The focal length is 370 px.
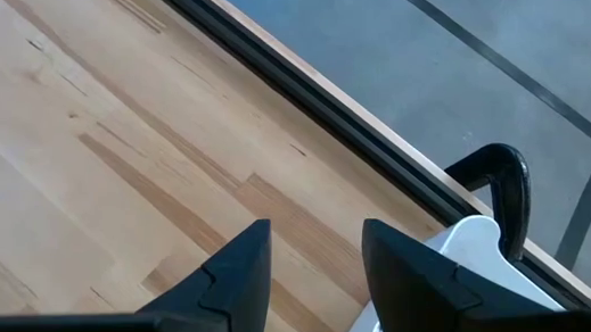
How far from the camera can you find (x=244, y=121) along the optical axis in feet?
1.01

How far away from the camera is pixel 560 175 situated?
152.4cm

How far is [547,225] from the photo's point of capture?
1420mm

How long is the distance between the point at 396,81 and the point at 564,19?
1.11 m

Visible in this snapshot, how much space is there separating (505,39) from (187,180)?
6.278 ft

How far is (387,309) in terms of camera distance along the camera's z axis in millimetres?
86

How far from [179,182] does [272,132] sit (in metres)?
0.09

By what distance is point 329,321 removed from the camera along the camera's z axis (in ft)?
0.88

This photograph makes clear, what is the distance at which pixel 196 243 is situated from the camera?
0.873 feet

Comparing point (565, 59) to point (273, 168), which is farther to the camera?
point (565, 59)

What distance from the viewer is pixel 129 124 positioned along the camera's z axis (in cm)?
28.8

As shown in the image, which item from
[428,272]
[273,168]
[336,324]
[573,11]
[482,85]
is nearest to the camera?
[428,272]

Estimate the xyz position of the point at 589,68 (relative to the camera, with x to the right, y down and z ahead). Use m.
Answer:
(1.424, -0.472, 1.802)

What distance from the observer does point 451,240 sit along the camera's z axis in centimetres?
24.3

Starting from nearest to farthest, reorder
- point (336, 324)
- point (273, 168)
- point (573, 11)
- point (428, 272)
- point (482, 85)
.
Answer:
1. point (428, 272)
2. point (336, 324)
3. point (273, 168)
4. point (482, 85)
5. point (573, 11)

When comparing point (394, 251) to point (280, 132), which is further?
point (280, 132)

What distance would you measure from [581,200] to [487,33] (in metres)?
0.84

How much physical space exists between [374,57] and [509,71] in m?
0.66

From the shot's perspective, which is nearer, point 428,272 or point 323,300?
point 428,272

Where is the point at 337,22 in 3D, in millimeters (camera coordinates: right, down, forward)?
(176, -607, 1556)

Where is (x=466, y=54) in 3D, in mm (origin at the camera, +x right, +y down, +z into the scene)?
(760, -500, 1651)

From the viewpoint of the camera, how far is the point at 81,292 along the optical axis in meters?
0.24

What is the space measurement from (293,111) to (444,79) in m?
1.44
